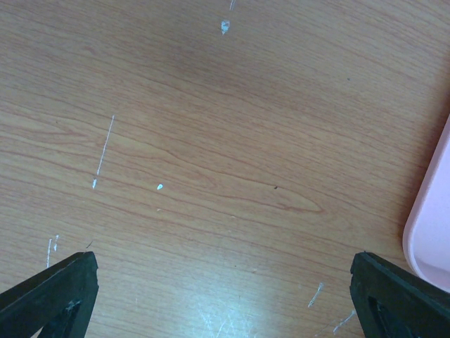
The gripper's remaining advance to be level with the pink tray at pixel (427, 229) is 8.3 centimetres.
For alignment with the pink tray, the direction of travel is right.
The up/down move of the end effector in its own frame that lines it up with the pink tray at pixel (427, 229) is 4.5 centimetres down.
